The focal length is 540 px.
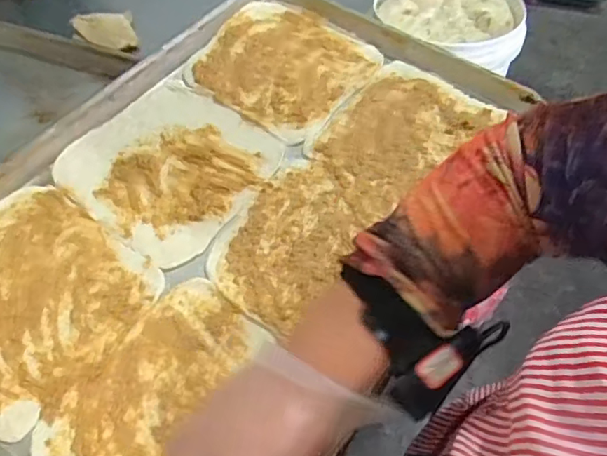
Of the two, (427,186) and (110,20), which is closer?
(427,186)

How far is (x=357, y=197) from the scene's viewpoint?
543 millimetres

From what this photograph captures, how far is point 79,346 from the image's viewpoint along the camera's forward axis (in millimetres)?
442

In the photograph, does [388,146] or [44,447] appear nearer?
[44,447]

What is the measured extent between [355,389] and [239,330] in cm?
15.3

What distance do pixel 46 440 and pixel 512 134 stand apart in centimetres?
38.9

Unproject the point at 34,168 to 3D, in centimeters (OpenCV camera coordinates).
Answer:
(-25.8, -5.4, 54.7)

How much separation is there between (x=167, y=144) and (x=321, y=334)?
0.326 m

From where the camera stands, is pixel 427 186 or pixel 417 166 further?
pixel 417 166

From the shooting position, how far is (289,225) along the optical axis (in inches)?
20.58

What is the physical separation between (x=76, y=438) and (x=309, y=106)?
0.406 m

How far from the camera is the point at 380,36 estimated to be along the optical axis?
2.255 ft

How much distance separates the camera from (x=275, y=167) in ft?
1.872

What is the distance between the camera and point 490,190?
0.327 m

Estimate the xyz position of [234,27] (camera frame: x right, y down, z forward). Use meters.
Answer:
(-0.083, -0.243, 0.699)

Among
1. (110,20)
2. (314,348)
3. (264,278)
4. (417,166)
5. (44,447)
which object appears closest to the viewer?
(314,348)

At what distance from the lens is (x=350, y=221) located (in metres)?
0.525

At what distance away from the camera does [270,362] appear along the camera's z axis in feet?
1.119

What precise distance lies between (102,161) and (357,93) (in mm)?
288

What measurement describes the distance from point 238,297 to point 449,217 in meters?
0.213

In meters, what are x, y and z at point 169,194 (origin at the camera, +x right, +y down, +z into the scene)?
(-0.129, -0.030, 0.540)

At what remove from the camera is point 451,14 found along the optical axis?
1149 millimetres

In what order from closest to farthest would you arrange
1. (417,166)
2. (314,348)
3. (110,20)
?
(314,348) < (417,166) < (110,20)
